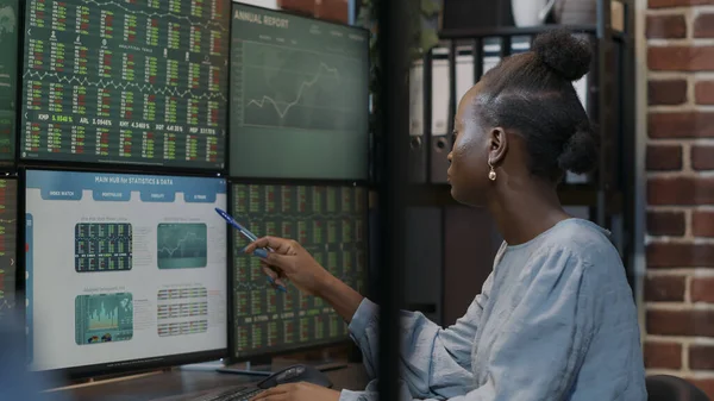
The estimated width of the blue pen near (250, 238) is 1 centimeter.
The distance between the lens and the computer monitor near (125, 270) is 221 centimeters.
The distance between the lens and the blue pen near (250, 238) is 229 centimeters.
